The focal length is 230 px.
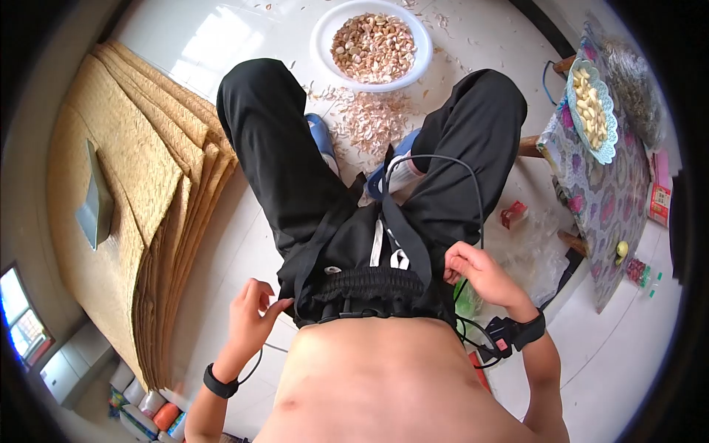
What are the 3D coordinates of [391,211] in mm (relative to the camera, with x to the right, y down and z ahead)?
(72, -24, 326)

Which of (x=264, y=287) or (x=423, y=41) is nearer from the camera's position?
(x=264, y=287)

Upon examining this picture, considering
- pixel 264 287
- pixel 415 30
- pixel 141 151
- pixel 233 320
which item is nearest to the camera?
pixel 233 320

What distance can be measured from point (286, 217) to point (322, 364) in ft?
0.70

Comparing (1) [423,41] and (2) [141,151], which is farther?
(2) [141,151]

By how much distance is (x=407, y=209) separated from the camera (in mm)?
374

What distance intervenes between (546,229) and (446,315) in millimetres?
790

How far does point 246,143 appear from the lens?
0.30 m

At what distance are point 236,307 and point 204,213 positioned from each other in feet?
1.84

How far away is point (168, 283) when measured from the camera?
0.75m

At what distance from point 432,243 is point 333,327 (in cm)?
18.3

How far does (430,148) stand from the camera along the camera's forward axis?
0.41 metres

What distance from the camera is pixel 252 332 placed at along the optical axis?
256 millimetres

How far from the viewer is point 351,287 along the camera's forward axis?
273 mm

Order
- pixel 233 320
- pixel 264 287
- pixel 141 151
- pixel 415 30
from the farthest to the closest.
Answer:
1. pixel 141 151
2. pixel 415 30
3. pixel 264 287
4. pixel 233 320

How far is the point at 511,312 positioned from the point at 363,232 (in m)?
0.24

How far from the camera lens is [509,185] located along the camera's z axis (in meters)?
0.62

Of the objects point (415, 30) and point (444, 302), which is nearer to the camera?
point (444, 302)

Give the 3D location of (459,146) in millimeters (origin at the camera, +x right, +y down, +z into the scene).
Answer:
(187, -129, 309)

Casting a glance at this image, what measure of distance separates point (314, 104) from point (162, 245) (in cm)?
76.6

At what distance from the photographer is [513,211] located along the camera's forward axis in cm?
62.1

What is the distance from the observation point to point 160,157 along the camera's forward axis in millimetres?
568

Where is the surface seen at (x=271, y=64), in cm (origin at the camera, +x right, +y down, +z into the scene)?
(-11.3, -26.1, 28.1)
